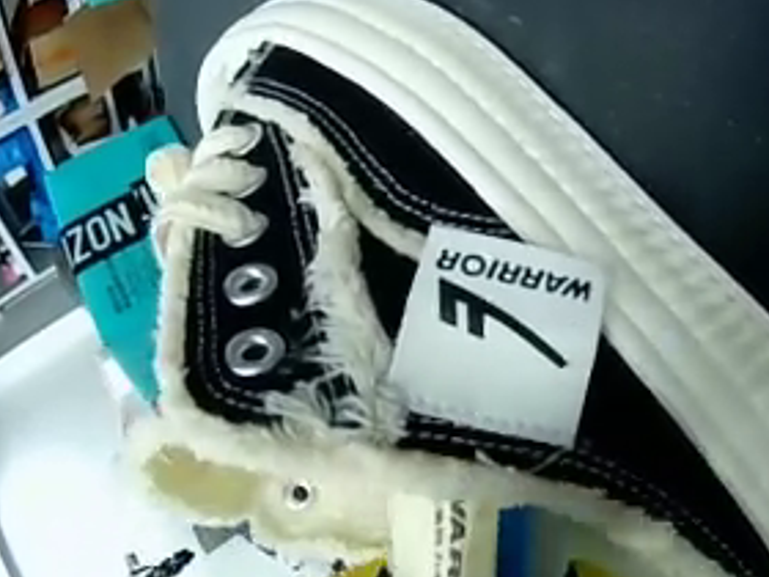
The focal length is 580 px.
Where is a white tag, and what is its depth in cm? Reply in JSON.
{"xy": [501, 328], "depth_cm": 10.9}
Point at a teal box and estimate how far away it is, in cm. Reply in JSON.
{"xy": [105, 204], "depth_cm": 43.4}
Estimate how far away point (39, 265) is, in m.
2.93
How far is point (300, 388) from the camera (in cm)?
10.6
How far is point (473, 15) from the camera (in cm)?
13.4
